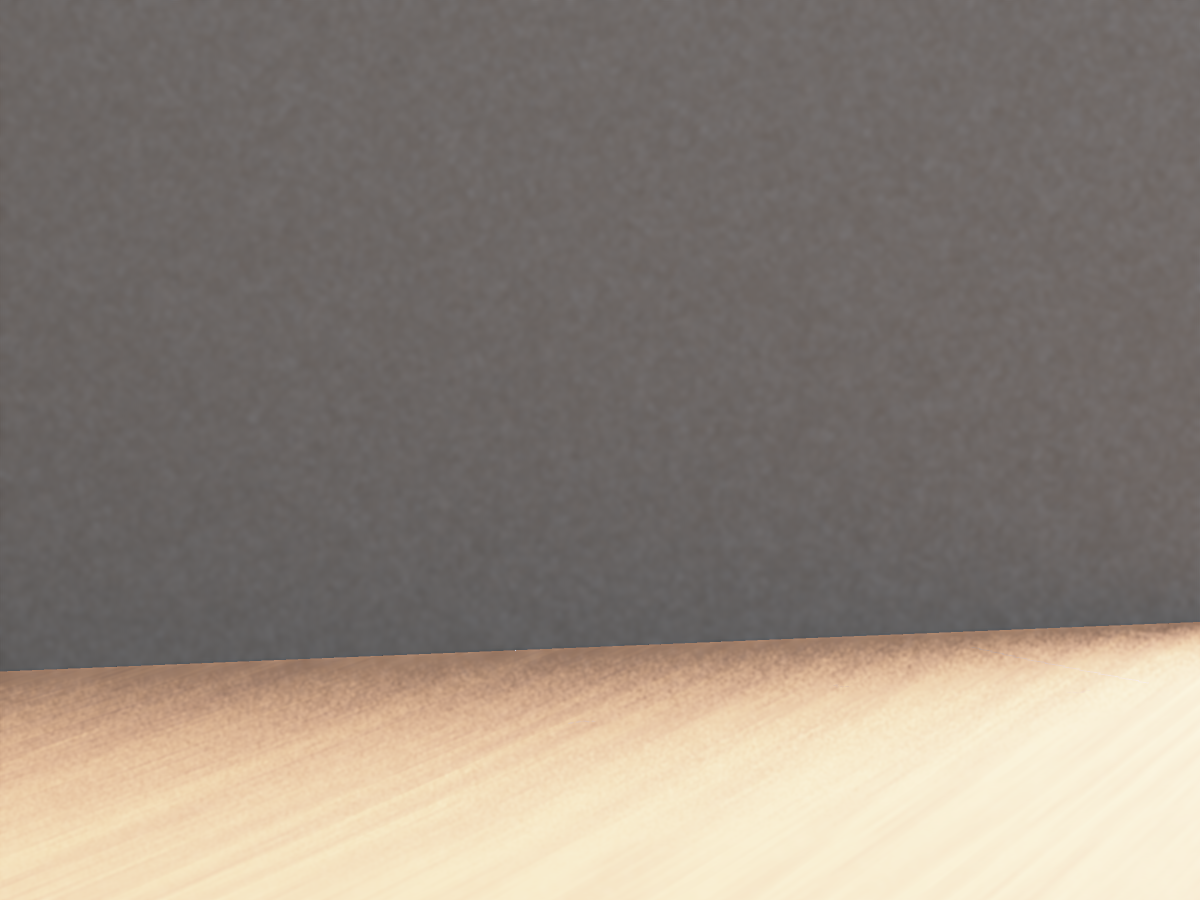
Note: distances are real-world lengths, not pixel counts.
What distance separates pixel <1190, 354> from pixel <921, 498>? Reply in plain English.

Around 57 millimeters, point to point.

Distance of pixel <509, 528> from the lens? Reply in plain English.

Depth: 382 millimeters.

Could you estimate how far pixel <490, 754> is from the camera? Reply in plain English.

I'd estimate 325 millimeters.

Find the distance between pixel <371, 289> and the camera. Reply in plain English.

Approximately 370 millimeters.

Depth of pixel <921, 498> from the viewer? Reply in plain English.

Looks like 397 millimeters.

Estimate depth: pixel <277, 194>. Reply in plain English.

Roughly 365 millimeters from the viewpoint.

